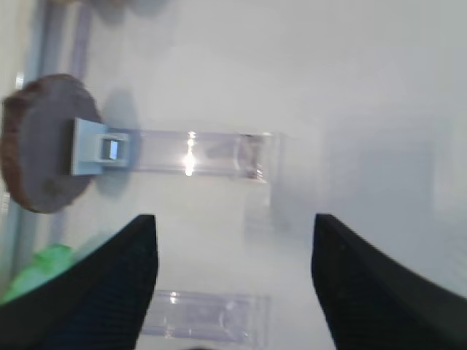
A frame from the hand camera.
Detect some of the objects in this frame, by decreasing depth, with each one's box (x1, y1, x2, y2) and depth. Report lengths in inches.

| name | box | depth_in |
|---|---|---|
| clear plastic tube | [109, 129, 276, 182] | 10.8 |
| clear plastic tube | [142, 290, 270, 349] | 10.5 |
| green object | [0, 244, 74, 303] | 9.3 |
| round wooden slice | [0, 74, 101, 213] | 8.0 |

